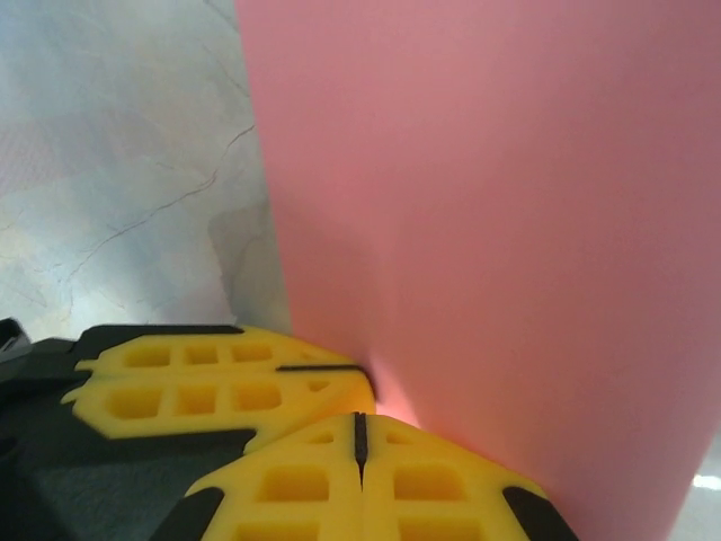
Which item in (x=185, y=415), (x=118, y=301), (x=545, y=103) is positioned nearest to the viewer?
(x=545, y=103)

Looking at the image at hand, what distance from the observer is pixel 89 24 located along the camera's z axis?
0.110m

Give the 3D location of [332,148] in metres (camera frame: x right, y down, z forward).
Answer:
(-0.004, -0.025, 0.088)

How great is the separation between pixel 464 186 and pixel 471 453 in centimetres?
4.5

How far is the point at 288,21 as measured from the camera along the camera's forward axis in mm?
80

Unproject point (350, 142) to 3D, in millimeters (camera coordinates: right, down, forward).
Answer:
(-1, -25, 85)

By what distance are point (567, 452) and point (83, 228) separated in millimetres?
170

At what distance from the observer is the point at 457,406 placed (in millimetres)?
102

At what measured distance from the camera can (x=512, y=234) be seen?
3.00 inches

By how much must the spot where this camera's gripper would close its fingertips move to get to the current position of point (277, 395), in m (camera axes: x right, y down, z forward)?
(-0.019, -0.008, 0.006)

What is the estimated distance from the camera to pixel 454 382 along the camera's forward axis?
0.324 ft

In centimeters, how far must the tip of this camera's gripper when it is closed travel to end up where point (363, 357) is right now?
2.3

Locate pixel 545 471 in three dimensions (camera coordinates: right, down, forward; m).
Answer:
(0.042, 0.044, 0.096)

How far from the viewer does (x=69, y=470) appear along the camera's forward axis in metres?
0.073

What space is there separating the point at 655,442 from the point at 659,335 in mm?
23

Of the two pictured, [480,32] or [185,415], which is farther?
[185,415]

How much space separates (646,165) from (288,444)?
70 mm

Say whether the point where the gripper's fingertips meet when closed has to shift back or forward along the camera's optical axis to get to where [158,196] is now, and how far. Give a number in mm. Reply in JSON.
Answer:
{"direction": "forward", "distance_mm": 35}

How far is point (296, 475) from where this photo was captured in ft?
0.233

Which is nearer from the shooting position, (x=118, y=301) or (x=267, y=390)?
(x=267, y=390)

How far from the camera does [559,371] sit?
0.083 m

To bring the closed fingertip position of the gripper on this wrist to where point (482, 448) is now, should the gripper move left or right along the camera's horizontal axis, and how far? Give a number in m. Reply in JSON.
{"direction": "right", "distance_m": 0.028}

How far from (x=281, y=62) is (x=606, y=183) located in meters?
0.062

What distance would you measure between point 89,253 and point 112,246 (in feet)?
0.067

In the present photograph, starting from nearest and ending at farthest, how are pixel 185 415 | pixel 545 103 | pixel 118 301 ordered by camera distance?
pixel 545 103
pixel 185 415
pixel 118 301

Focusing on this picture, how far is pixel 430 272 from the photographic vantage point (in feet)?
0.291
